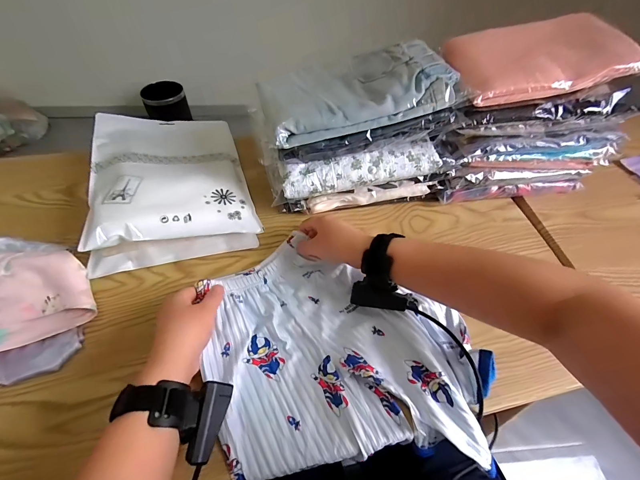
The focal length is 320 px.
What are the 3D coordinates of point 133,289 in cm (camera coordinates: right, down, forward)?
(-26.2, 6.9, 44.2)

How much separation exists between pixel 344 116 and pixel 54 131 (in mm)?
2429

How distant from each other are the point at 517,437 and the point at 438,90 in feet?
3.591

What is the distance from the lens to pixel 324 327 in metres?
0.403

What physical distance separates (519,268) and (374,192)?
0.892 ft

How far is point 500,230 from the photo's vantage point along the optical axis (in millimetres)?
539

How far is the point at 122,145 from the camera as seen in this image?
0.539m

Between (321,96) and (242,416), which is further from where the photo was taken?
(321,96)

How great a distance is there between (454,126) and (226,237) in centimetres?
37.1

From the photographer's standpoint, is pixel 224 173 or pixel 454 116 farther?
pixel 224 173

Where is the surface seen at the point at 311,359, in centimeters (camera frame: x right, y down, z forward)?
(-1.1, 14.8, 39.0)

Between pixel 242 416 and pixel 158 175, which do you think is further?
pixel 158 175

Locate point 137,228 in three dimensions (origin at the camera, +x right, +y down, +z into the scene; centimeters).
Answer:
(-23.7, -1.5, 41.0)

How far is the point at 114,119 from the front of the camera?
0.605 metres

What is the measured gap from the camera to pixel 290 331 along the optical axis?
40.3 cm

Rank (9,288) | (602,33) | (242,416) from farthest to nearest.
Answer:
(602,33), (9,288), (242,416)

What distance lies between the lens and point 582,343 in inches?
10.19

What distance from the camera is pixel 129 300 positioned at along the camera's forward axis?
0.432 metres

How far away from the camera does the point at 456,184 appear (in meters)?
0.530

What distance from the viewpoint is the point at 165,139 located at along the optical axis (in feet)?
1.902

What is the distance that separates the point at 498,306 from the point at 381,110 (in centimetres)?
28.0

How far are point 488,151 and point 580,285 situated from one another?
0.932ft

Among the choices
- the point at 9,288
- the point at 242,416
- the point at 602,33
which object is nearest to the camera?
the point at 242,416
